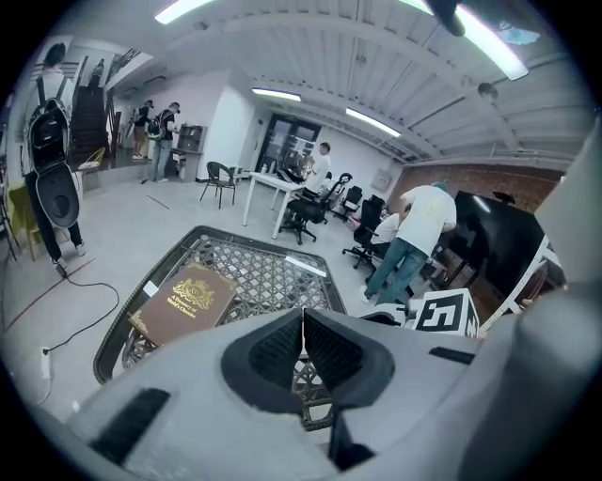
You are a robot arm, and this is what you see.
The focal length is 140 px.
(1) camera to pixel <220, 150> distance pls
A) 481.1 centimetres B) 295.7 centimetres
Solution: B) 295.7 centimetres
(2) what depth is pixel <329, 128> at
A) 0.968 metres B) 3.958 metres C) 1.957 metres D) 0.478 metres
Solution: B) 3.958 metres
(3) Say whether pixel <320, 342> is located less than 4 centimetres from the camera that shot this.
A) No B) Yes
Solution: A) No
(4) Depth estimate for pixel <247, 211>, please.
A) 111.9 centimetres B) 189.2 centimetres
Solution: B) 189.2 centimetres
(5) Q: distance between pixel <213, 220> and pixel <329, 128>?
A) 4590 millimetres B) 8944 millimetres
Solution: A) 4590 millimetres
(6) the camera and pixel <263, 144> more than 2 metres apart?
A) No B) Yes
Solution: B) Yes
